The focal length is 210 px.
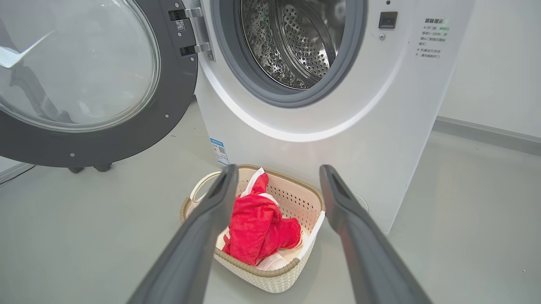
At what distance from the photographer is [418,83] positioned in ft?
0.926

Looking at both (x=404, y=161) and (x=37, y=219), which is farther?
(x=37, y=219)

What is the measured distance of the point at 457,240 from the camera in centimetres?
47.6

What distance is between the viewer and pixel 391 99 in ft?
1.030

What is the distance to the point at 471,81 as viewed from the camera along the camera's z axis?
2.221 ft

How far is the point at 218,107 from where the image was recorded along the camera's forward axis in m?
0.591

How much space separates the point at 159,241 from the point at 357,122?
582 mm

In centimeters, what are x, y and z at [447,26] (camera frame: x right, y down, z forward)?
(21.2, -14.7, 23.3)

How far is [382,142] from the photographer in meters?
0.360

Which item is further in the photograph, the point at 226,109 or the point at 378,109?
the point at 226,109

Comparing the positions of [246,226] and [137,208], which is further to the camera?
[137,208]

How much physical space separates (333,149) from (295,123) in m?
0.107

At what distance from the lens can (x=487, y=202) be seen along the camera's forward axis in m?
0.552

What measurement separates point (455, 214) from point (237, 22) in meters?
0.738

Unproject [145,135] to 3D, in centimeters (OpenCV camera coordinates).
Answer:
(-28.8, -3.7, 48.5)

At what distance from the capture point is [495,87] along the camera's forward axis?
0.639m

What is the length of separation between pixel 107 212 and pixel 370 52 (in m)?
0.860

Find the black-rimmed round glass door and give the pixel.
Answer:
[177, 97]
